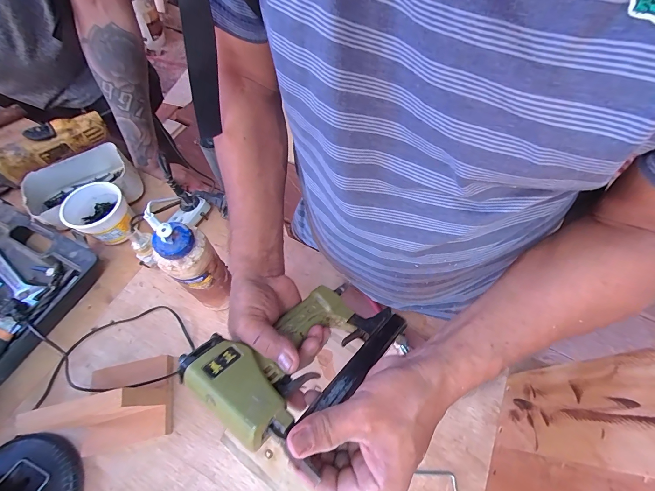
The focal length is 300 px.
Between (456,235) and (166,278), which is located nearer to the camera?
(456,235)

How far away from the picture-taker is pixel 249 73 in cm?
30.3

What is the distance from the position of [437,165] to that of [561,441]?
322 mm

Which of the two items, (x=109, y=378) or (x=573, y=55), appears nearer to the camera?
(x=573, y=55)

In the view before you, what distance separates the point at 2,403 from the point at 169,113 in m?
1.71

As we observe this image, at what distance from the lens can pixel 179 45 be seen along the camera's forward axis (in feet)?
6.83

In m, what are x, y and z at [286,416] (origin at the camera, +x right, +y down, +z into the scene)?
(-0.032, 0.135, 0.235)

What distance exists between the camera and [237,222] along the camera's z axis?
328mm

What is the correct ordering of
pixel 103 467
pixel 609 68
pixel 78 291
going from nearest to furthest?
pixel 609 68
pixel 103 467
pixel 78 291

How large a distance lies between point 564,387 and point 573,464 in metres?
0.08

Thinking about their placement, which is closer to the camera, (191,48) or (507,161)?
(507,161)

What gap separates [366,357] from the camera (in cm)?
29.3

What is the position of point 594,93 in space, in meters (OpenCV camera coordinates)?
(0.116, -0.066, 0.129)

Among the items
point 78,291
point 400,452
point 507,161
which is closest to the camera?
point 507,161

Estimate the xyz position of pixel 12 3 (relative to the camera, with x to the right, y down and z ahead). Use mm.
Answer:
(-456, -350, 430)

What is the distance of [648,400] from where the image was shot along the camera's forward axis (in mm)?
241

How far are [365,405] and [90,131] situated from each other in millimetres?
776

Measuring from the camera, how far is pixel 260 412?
22.9 cm

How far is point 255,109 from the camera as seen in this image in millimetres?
318

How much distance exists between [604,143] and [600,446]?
0.915 ft

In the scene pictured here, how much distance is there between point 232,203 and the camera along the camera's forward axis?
0.33 m

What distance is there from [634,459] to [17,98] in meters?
1.15

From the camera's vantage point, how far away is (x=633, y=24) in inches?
4.51
